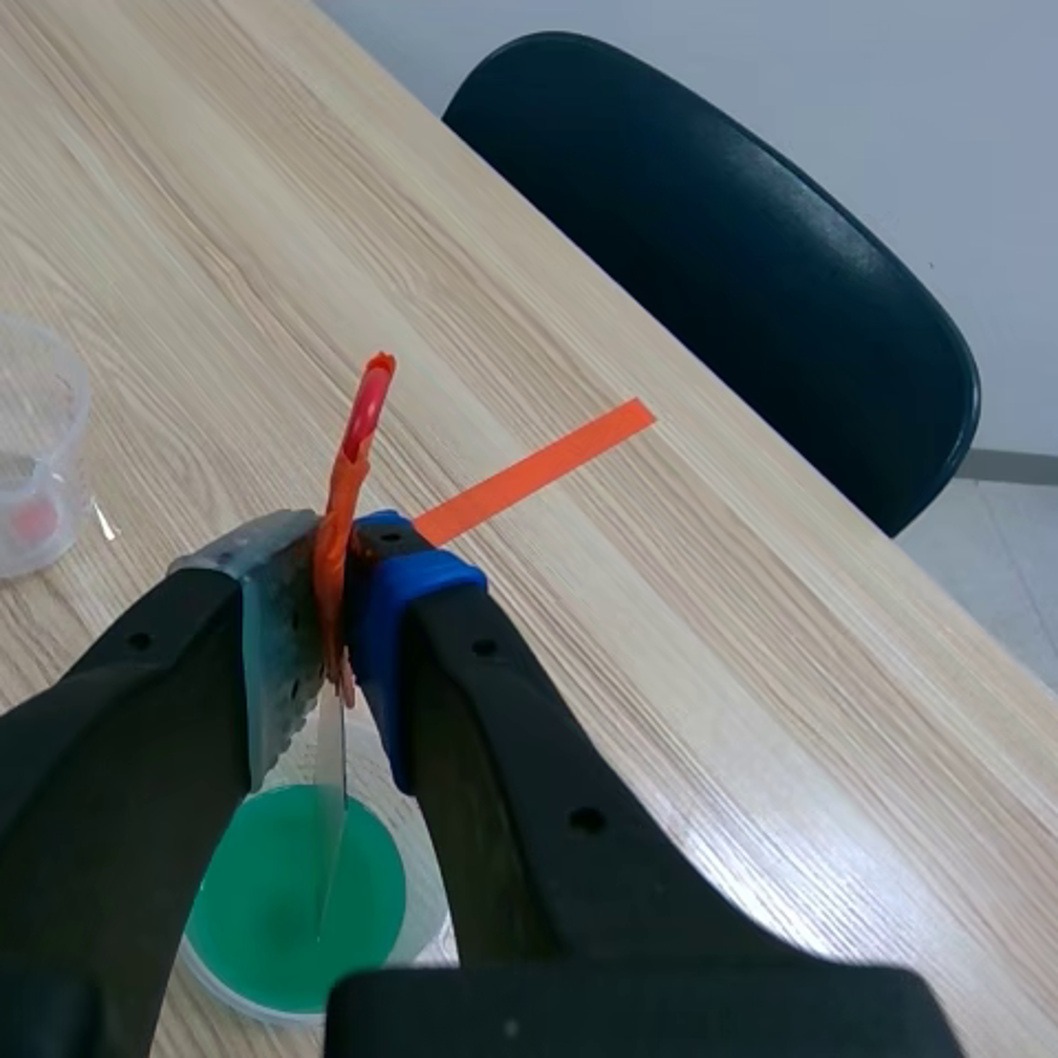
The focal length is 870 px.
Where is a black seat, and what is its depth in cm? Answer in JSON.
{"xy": [737, 252], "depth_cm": 56.1}
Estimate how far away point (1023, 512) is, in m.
1.630
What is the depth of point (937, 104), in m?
0.965
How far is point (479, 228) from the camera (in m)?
0.580
